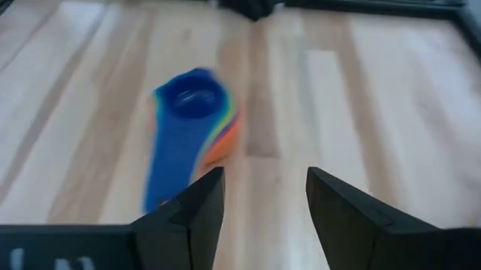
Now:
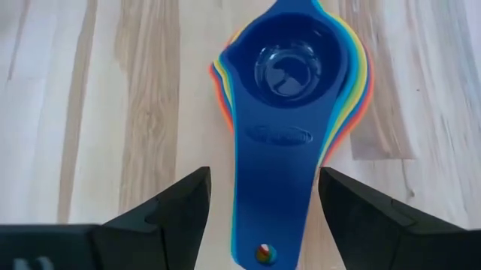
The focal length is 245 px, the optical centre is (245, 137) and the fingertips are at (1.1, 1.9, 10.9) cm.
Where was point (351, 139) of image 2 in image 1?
[244, 144]
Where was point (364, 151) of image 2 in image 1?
[252, 152]
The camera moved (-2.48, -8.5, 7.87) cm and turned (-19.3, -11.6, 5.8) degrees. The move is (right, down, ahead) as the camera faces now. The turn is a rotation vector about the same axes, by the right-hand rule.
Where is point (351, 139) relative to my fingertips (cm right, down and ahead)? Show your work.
Same point in image 1: (244, 144)
Lens distortion: small
Without the rotation = (244, 144) rotated by (19.3, 11.6, -5.8) degrees = (292, 55)
Disparity in y = 55 - 139 = -84 px
Pixels from centre = 55 - 137 = -82 px
Depth = (focal length * move down - pixels from centre * move ahead) / disparity = (245 * (-8.5) - (-82) * 7.87) / (-84) = (-2082.5 - (-645.34)) / (-84) = -1437.16 / (-84) = 17.1 cm
Right of the camera = (x - centre x) * depth / focal length = (351 - 245) * 17.1 / 245 = 7.4 cm
Down from the camera = (y - centre y) * depth / focal length = (139 - 137) * 17.1 / 245 = 0.1 cm
Offset = (right, down, depth) - fingertips = (7.4, 0.1, 17.1) - (1.1, 1.9, 10.9) = (6.3, -1.8, 6.2) cm
Between the fingers? no
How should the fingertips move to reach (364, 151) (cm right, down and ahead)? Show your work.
Same point in image 1: (252, 152)
Lens distortion: small
Without the rotation = (252, 152) rotated by (19.3, 11.6, -5.8) degrees = (301, 63)
Disparity in y = 63 - 151 = -88 px
Pixels from centre = 63 - 137 = -74 px
Depth = (focal length * move down - pixels from centre * move ahead) / disparity = (245 * (-8.5) - (-74) * 7.87) / (-88) = (-2082.5 - (-582.38)) / (-88) = -1500.12 / (-88) = 17.0 cm
Right of the camera = (x - centre x) * depth / focal length = (364 - 245) * 17.0 / 245 = 8.3 cm
Down from the camera = (y - centre y) * depth / focal length = (151 - 137) * 17.0 / 245 = 1.0 cm
Offset = (right, down, depth) - fingertips = (8.3, 1.0, 17.0) - (1.1, 1.9, 10.9) = (7.2, -0.9, 6.1) cm
Between the fingers? no
